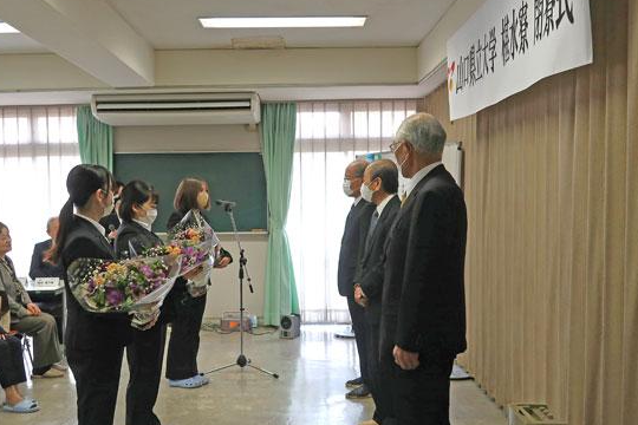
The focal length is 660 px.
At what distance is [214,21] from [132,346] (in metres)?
3.07

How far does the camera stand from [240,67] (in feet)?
22.0

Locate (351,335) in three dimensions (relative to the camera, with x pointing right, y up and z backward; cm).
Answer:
(33, -126, -673)

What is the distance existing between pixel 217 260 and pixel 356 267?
938 millimetres

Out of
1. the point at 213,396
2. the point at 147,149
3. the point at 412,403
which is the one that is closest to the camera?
the point at 412,403

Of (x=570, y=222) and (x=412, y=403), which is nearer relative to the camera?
(x=412, y=403)

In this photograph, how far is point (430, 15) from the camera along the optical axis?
562cm

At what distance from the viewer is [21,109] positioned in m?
7.56

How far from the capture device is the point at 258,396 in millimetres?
4699

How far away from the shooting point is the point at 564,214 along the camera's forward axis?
3271mm

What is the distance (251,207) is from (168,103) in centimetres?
154

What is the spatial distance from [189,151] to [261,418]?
13.5 ft

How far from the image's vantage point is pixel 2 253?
497 centimetres

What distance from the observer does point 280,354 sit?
605 cm

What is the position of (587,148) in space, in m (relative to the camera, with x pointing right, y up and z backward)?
(1.20, 0.29, -3.06)

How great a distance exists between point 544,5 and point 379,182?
1.24m

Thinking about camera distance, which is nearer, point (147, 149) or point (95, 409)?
point (95, 409)

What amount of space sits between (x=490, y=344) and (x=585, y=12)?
101 inches

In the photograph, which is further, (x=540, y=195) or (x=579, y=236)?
(x=540, y=195)

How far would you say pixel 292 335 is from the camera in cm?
682

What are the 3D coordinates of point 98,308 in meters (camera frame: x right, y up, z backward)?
(-0.85, -0.37, -2.51)

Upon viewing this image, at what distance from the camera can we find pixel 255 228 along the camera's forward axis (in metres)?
7.67

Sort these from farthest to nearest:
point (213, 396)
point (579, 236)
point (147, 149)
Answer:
point (147, 149), point (213, 396), point (579, 236)
